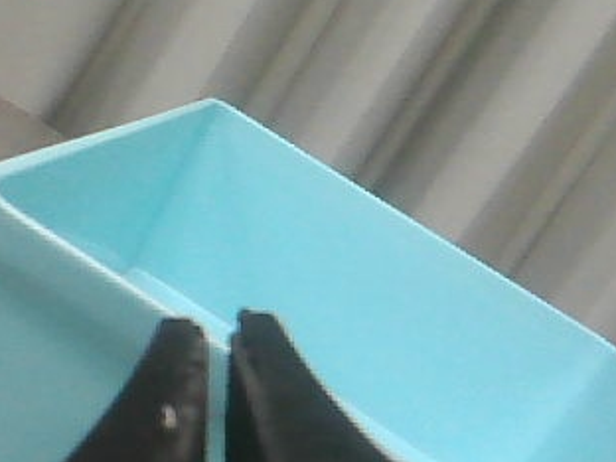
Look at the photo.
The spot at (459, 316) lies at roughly 48.2 cm from the camera.
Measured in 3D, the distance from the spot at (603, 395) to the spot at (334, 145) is 26.8 cm.
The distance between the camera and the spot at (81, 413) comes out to 20.2 cm.
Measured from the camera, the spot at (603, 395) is 47.9 cm away.
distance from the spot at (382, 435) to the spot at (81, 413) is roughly 31.0 cm
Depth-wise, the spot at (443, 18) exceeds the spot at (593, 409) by 19.3 cm.
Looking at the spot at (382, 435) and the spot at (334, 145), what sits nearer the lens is the spot at (382, 435).
